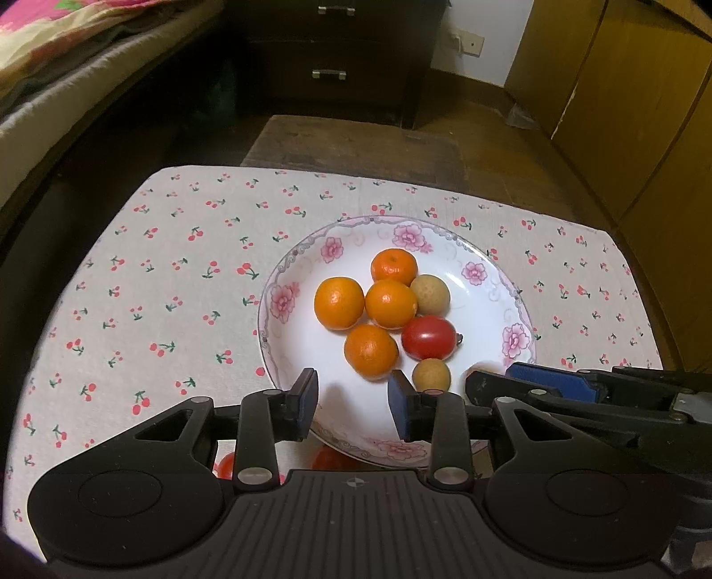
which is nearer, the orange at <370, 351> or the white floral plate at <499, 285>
the orange
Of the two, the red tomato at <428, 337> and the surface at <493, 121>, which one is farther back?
the surface at <493, 121>
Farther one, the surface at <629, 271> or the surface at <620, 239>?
the surface at <620, 239>
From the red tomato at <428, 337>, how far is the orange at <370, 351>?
4.0 cm
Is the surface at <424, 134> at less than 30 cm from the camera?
no
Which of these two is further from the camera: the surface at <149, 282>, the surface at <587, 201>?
the surface at <587, 201>
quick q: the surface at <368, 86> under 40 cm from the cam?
no
